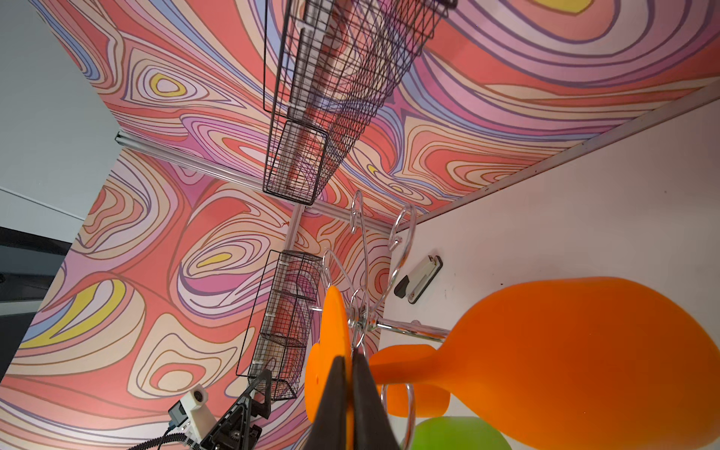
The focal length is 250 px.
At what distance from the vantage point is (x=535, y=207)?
1.481ft

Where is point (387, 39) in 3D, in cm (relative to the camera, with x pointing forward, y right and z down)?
(34.0, 5.7, -23.4)

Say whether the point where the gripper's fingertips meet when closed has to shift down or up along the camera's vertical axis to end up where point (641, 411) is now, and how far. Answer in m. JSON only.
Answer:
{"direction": "down", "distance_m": 0.017}

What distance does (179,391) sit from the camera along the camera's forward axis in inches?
27.52

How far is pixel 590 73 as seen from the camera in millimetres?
330

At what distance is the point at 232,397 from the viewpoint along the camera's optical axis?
734mm

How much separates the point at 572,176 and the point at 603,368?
42.3 cm

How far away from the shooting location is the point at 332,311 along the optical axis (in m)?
0.116

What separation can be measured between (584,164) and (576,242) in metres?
0.120

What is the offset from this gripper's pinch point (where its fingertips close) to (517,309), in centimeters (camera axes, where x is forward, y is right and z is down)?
(2.6, 8.4, -1.2)

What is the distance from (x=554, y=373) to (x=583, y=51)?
0.391 m

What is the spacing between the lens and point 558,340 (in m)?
0.108

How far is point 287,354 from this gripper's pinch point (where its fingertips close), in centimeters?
78.4

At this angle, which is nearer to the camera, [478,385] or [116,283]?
[478,385]

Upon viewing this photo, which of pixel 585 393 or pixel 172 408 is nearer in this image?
pixel 585 393

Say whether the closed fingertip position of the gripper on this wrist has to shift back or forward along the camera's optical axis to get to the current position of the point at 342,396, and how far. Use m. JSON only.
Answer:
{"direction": "back", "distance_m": 0.023}

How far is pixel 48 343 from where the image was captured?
0.637 m

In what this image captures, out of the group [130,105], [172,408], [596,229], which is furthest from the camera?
[130,105]

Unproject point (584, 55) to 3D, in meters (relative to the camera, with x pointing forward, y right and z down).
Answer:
(0.315, 0.299, -0.198)

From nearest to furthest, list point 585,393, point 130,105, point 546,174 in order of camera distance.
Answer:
point 585,393 < point 546,174 < point 130,105

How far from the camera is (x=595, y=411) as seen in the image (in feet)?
0.327

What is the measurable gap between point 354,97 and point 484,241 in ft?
1.266

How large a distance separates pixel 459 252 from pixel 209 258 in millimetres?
727

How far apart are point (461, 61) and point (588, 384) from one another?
38.9 cm

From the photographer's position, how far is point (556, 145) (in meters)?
0.444

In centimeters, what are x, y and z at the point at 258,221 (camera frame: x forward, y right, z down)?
(86.5, -29.6, -1.0)

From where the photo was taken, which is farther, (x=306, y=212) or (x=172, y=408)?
(x=306, y=212)
